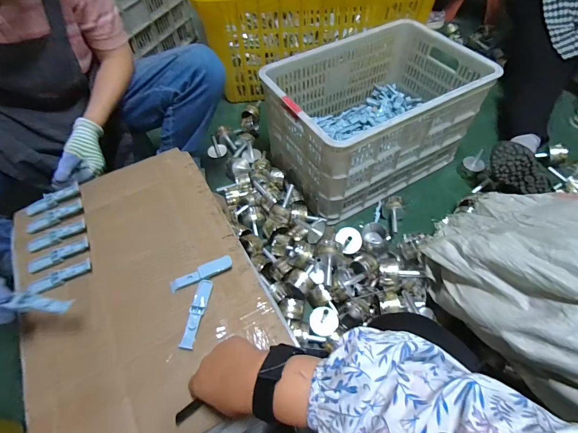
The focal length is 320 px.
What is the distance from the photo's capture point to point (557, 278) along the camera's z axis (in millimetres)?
488

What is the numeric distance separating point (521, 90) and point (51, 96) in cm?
142.0

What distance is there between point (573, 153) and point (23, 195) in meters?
1.685

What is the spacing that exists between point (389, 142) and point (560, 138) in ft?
2.871

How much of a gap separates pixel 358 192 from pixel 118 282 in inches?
23.75

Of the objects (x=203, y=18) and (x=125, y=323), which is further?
(x=203, y=18)

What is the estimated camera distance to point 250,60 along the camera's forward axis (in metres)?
1.097

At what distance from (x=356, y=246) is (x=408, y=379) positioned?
1.709ft

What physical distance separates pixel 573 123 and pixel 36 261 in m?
1.617

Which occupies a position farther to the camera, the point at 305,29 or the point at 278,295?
the point at 305,29

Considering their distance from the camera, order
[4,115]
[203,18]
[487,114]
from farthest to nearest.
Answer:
[487,114] → [203,18] → [4,115]

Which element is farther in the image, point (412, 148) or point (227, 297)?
point (412, 148)

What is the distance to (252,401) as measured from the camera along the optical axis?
29.8cm

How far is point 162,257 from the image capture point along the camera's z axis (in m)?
0.524

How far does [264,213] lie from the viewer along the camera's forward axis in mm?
871

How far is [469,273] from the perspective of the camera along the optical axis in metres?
0.590

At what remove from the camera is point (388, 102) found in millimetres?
1087

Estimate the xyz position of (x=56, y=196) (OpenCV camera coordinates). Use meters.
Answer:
(-0.423, -0.036, 0.574)

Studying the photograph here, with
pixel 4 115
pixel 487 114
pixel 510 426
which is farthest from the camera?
pixel 487 114

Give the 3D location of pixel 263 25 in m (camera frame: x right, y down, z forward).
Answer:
(-0.081, -0.605, 1.002)

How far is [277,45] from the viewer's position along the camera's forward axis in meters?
1.064

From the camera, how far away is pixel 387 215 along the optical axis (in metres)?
0.896

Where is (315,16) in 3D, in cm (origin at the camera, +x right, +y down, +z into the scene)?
(8.3, -62.7, 98.9)
